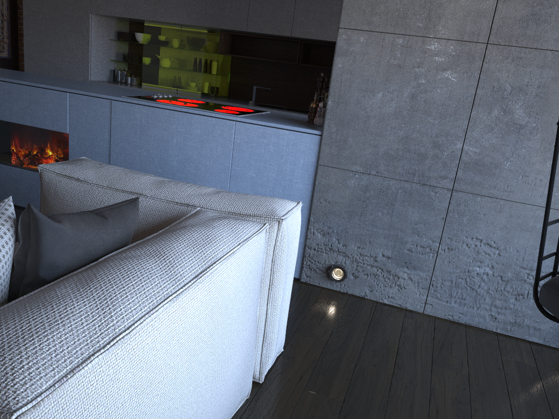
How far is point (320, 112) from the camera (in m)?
2.674
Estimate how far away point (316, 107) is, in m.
2.719
